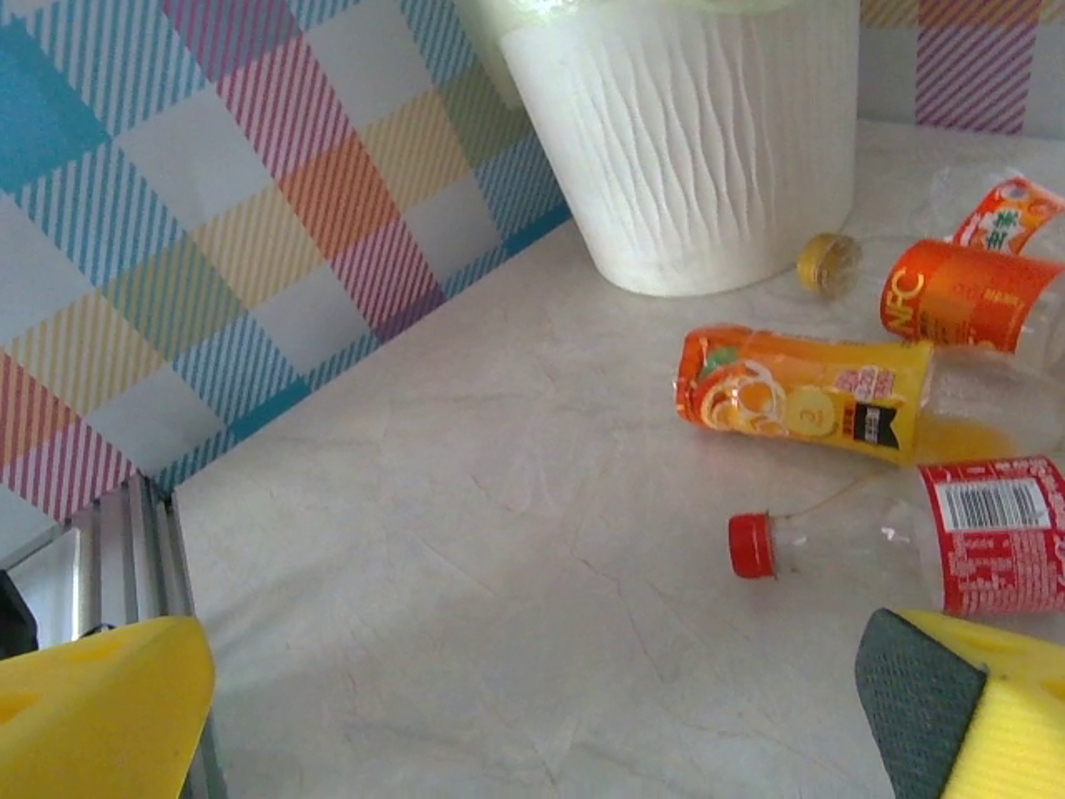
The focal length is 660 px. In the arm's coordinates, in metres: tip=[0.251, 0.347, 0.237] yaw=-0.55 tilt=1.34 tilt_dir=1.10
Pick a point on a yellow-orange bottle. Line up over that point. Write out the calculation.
Yellow-orange bottle: pixel (901, 400)
Going straight down, the gripper lands: below the image
Error right in the image ≈ 0.127 m
Error up in the image ≈ 0.186 m
Image right, in the arm's axes = (cos(yaw), sin(yaw)) = (cos(-0.55), sin(-0.55)) = (0.853, -0.523)
Image up, in the arm's axes = (-sin(yaw), cos(yaw)) = (0.523, 0.853)
Move = error right × image right + error up × image up = 0.127 × (0.853, -0.523) + 0.186 × (0.523, 0.853) = (0.206, 0.092) m
Goal = tip + move = (0.251, 0.347) + (0.206, 0.092) = (0.457, 0.439) m
Distance to move = √(0.206² + 0.092²) = 0.226 m
Lined up before the move (within 0.02 m)? 0.226 ≥ 0.02, so no
